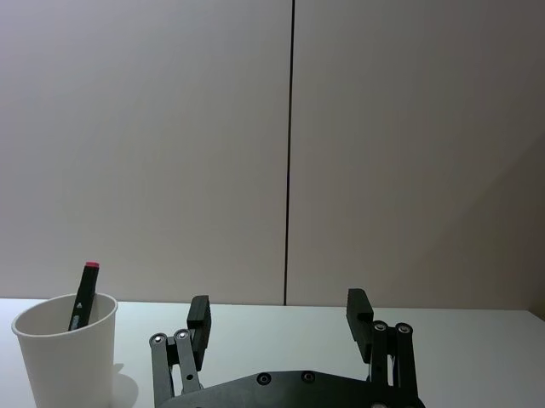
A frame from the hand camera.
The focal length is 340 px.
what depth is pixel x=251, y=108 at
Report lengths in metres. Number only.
0.53
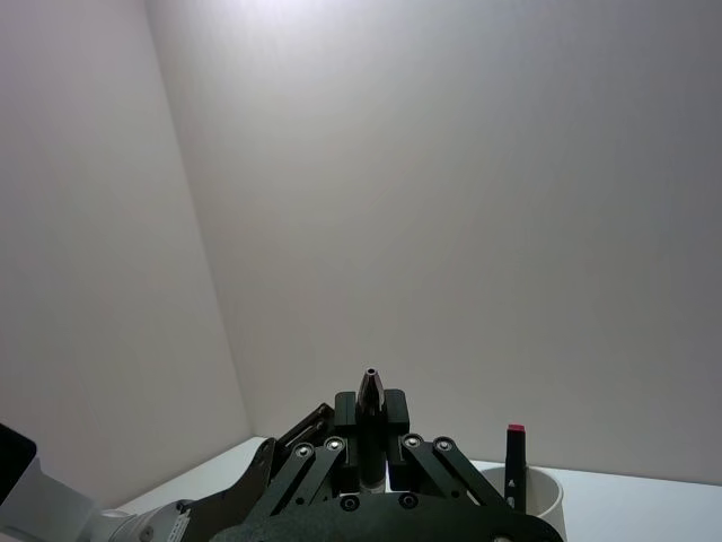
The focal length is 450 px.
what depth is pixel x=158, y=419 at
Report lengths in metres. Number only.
0.84
